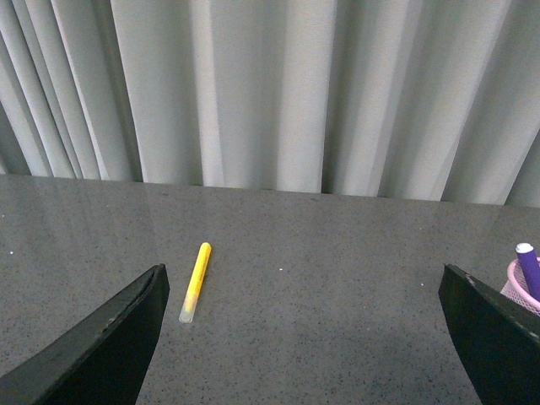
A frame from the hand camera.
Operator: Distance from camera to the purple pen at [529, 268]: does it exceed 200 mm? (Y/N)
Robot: Y
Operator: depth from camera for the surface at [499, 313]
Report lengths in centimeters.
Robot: 8 cm
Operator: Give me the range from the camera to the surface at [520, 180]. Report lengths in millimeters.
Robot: 655 mm
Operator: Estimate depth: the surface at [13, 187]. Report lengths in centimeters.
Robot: 65 cm
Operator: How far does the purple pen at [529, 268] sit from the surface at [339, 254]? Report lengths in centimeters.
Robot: 23 cm
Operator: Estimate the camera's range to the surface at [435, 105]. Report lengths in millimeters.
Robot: 577 mm
